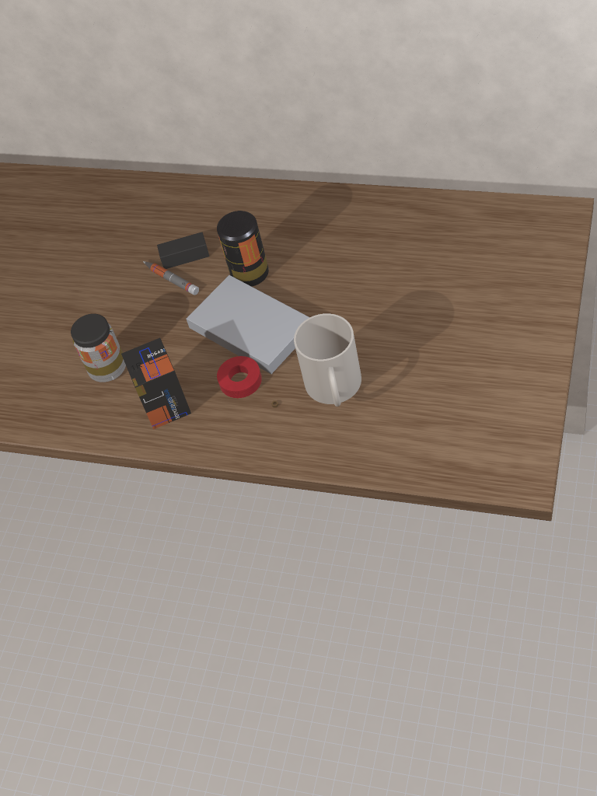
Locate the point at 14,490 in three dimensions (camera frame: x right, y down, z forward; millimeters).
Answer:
(-672, 218, 2862)

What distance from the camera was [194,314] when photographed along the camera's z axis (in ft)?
6.49

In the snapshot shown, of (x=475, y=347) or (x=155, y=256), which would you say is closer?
(x=475, y=347)

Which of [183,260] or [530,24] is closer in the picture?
[530,24]

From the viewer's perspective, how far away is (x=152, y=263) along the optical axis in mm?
2077

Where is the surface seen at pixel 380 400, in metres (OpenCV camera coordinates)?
(0.126, 0.004, 1.856)

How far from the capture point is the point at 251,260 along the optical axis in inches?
77.82

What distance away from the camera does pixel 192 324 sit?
77.89 inches

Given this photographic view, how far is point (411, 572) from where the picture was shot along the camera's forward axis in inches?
101.63

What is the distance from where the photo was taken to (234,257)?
1969 mm

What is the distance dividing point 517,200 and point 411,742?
1068 millimetres

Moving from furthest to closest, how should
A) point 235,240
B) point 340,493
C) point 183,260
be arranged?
point 183,260, point 235,240, point 340,493

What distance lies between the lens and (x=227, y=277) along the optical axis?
2.02m

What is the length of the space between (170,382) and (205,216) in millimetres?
440

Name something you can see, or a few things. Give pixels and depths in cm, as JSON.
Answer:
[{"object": "jar", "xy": [98, 347], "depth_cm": 188.7}, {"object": "box", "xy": [183, 250], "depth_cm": 205.9}]

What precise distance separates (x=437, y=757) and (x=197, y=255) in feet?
3.52

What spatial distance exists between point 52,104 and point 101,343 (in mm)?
597

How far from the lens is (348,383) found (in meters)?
1.84
